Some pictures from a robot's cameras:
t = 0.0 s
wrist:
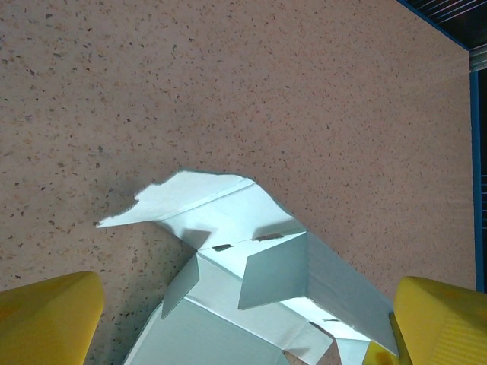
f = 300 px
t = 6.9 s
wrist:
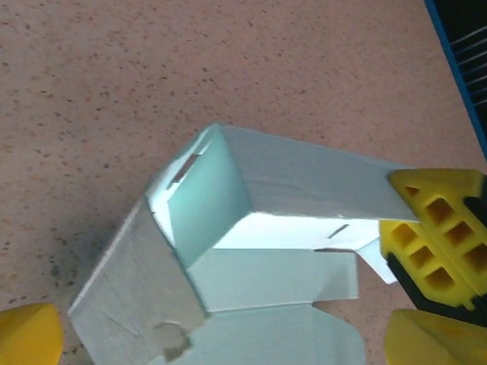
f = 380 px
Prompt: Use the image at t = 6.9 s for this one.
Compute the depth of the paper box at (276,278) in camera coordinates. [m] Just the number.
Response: 0.264

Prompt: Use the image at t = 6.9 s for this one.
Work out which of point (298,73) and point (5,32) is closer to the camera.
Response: point (5,32)

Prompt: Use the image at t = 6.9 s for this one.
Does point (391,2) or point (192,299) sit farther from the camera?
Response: point (391,2)

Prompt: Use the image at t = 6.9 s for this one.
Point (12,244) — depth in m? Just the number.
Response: 0.170

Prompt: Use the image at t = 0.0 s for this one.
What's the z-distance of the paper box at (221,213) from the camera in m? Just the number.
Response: 0.174

